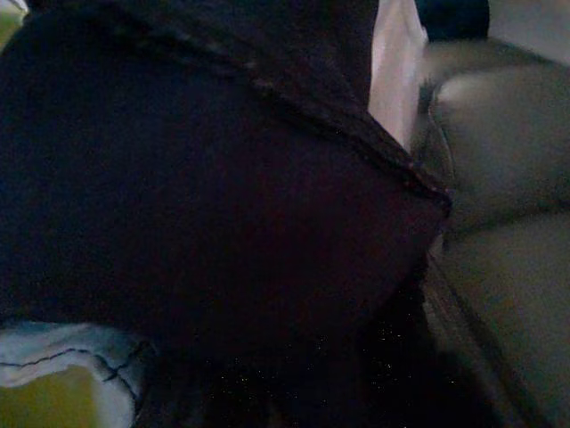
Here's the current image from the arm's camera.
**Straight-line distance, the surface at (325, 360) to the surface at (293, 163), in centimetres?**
3.4 cm.

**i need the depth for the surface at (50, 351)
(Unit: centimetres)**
6.8 cm.

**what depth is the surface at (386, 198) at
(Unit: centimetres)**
6.2 cm.

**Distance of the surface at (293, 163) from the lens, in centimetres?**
5.8 cm.

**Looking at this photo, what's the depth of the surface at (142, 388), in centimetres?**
6.1 cm.

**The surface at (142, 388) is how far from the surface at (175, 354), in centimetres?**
0.8 cm.

